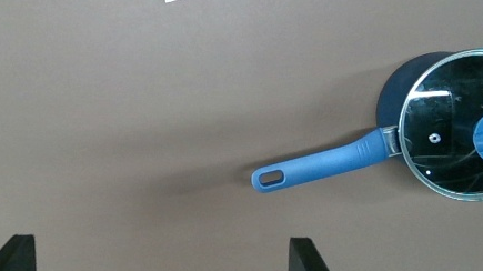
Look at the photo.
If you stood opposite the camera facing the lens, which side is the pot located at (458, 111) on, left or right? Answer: left
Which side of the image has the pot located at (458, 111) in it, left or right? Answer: right
